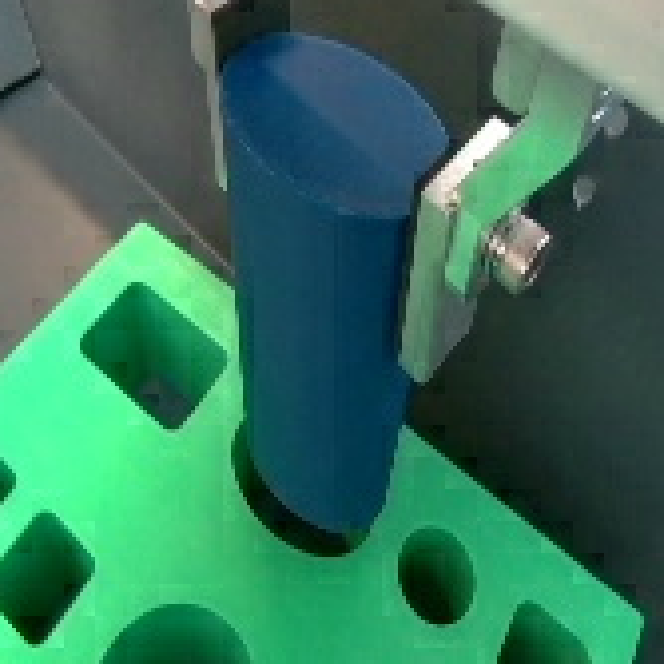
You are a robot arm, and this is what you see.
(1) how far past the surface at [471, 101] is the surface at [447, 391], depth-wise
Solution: By about 4.0 centimetres.
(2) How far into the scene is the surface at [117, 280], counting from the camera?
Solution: Roughly 25.7 centimetres from the viewpoint.
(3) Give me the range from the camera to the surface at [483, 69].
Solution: Estimated at 22.3 centimetres.
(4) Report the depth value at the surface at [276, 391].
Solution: Depth: 15.9 centimetres.
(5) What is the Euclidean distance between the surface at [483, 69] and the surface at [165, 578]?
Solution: 17.1 centimetres or so.
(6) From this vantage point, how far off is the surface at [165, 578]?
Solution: The camera is 19.9 centimetres from the surface at [165, 578].
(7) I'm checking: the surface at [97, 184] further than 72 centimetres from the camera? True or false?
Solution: false
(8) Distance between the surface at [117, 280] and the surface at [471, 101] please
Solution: About 15.1 centimetres apart.
